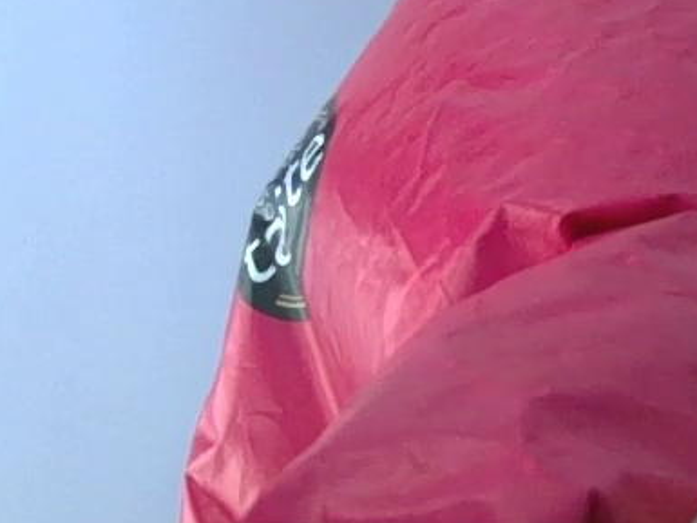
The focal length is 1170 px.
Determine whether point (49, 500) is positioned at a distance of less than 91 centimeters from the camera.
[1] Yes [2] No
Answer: 1
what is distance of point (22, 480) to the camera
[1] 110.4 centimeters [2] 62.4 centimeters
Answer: 2
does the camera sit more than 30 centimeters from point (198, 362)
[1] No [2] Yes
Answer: 2
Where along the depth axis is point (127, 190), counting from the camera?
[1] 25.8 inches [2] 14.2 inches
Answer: 1
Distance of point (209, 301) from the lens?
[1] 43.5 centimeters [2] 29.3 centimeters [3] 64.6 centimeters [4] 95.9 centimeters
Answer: 3
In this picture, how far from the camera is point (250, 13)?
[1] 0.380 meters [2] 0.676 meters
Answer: 2
